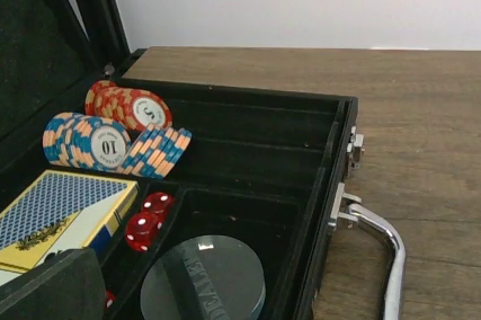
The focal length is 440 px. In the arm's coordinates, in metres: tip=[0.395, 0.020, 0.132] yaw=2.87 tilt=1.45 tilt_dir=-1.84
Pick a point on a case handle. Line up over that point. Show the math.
Case handle: pixel (393, 290)
Going straight down, the gripper lands: below the image
Gap right in the image ≈ 0.040 m
Gap up in the image ≈ 0.072 m
Image right, in the arm's axes = (cos(yaw), sin(yaw)) = (cos(2.87), sin(2.87)) = (-0.963, 0.268)
Image up, in the arm's axes = (-sin(yaw), cos(yaw)) = (-0.268, -0.963)
Move = gap right × image right + gap up × image up = 0.040 × (-0.963, 0.268) + 0.072 × (-0.268, -0.963) = (-0.058, -0.059) m
Target = tip + move = (0.395, 0.020) + (-0.058, -0.059) = (0.337, -0.039) m
Length of the move = √((-0.058)² + (-0.059)²) = 0.083 m
Lined up before moving (within 0.02 m)? 0.083 ≥ 0.02, so no
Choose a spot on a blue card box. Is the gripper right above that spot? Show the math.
Blue card box: pixel (39, 216)
Going straight down, the gripper lands: below the image
Gap right in the image ≈ -0.150 m
Gap up in the image ≈ 0.114 m
Image right, in the arm's axes = (cos(yaw), sin(yaw)) = (cos(2.87), sin(2.87)) = (-0.963, 0.268)
Image up, in the arm's axes = (-sin(yaw), cos(yaw)) = (-0.268, -0.963)
Move = gap right × image right + gap up × image up = -0.150 × (-0.963, 0.268) + 0.114 × (-0.268, -0.963) = (0.114, -0.150) m
Target = tip + move = (0.395, 0.020) + (0.114, -0.150) = (0.509, -0.130) m
Length of the move = √(0.114² + (-0.150)²) = 0.188 m
Lined up (within 0.02 m)? 0.188 ≥ 0.02, so no
